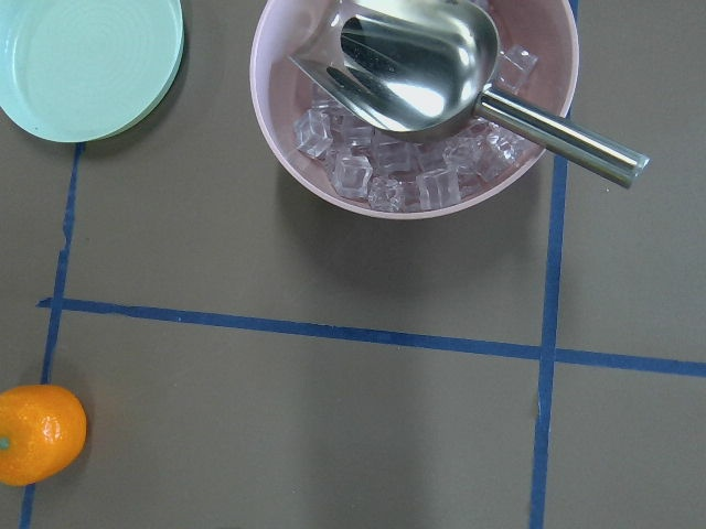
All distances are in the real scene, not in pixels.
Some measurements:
<question>Quick check: how far is the spot at (181,300) from the spot at (356,335)?</question>
<answer>0.149 m</answer>
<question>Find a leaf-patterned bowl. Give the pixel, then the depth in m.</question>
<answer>no leaf-patterned bowl in view</answer>
<question>Depth ordering question: the spot at (676,407) in front of the spot at (206,66) relative to the camera? Reply YES or NO.</question>
<answer>YES</answer>
